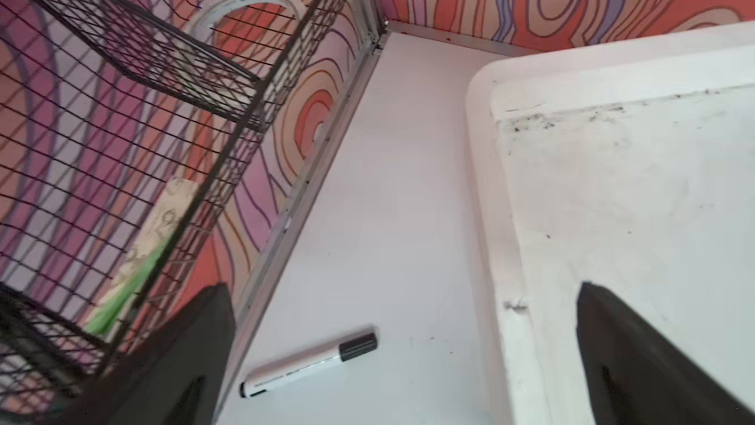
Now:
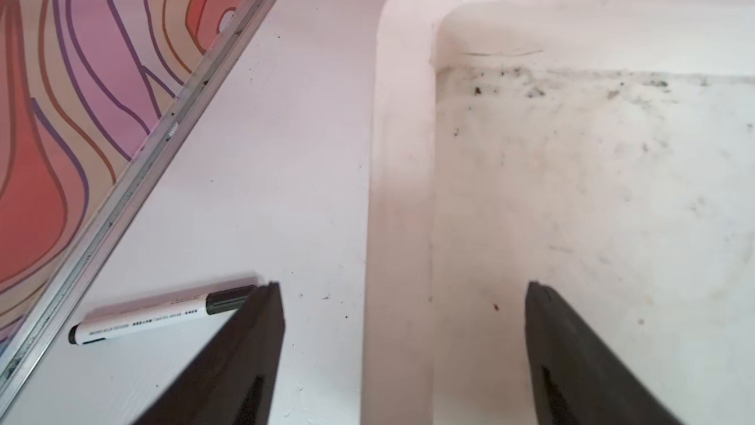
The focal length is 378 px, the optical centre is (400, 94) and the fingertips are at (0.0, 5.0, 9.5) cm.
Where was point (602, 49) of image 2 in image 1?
[582, 96]
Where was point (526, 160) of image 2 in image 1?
[550, 160]
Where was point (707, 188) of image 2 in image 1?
[656, 159]
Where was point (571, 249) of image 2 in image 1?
[583, 201]
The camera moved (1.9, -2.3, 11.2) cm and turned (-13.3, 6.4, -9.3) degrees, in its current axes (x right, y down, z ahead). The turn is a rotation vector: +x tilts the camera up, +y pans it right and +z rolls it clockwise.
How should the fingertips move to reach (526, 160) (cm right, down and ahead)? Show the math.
Match in image 1: (550, 160)
Lens distortion: small
With the camera's turn undone = (550, 160) rotated by (13.3, -6.4, 9.3) degrees = (496, 90)
Disparity in y = 90 − 160 = -70 px
Pixels from centre = 90 − 94 = -4 px
Depth = (focal length × move down − pixels from centre × move ahead) / disparity = (378 × (-2.3) − (-4) × 11.2) / (-70) = (-869.4 − (-44.8)) / (-70) = -824.6 / (-70) = 11.8 cm
Right of the camera ≈ 3.9 cm
Down from the camera ≈ 1.9 cm
Offset = (right, down, depth) − fingertips = (3.9, 1.9, 11.8) − (0.0, 5.0, 9.5) = (3.9, -3.1, 2.3) cm
Between the fingers? no
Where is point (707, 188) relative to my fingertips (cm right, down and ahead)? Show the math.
Match in image 1: (656, 159)
Lens distortion: small
With the camera's turn undone = (656, 159) rotated by (13.3, -6.4, 9.3) degrees = (588, 103)
Disparity in x = 588 − 707 = -119 px
Pixels from centre = 588 − 400 = 188 px
Depth = (focal length × move right − pixels from centre × move ahead) / disparity = (378 × 1.9 − 188 × 11.2) / (-119) = (718.2 − 2105.6) / (-119) = -1387.4 / (-119) = 11.7 cm
Right of the camera ≈ 9.5 cm
Down from the camera ≈ 2.7 cm
Offset = (right, down, depth) − fingertips = (9.5, 2.7, 11.7) − (0.0, 5.0, 9.5) = (9.5, -2.3, 2.2) cm
Between the fingers? no
